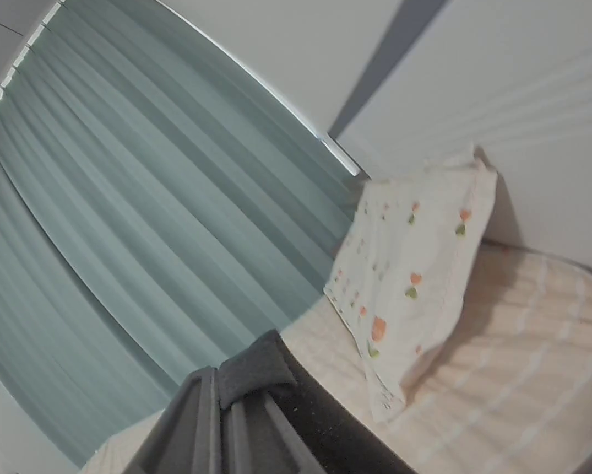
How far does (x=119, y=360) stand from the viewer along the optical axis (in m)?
1.50

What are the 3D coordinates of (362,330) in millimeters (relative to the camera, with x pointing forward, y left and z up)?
(618, -147, -200)

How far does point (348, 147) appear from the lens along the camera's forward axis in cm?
97.1

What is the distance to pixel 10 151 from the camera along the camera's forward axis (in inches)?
50.75

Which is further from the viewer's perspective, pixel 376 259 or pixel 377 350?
pixel 376 259

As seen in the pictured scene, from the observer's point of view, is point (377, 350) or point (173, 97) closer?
point (377, 350)

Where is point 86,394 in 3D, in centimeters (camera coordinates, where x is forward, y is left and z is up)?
(155.0, 144.2, -120.0)

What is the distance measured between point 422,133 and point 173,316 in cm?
148.2

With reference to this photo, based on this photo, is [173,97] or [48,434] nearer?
[173,97]

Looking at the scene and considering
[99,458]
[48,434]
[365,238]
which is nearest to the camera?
[365,238]

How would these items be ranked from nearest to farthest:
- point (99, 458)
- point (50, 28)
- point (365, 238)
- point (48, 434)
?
point (365, 238) → point (99, 458) → point (50, 28) → point (48, 434)

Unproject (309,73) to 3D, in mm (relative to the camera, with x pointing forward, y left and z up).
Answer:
(741, -56, 449)

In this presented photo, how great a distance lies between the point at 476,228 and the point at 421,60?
0.25 m

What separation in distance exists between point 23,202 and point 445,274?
2.27 m

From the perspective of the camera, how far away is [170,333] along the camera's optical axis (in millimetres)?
1495

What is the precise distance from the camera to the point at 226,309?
1487 mm

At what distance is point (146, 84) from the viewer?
1.30 m

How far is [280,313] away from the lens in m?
1.50

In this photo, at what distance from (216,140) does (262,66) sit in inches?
19.04

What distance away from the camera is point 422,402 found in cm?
42.3

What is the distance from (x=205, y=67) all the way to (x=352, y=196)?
999 millimetres

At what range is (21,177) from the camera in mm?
1322

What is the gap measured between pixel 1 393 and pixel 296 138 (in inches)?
127.85
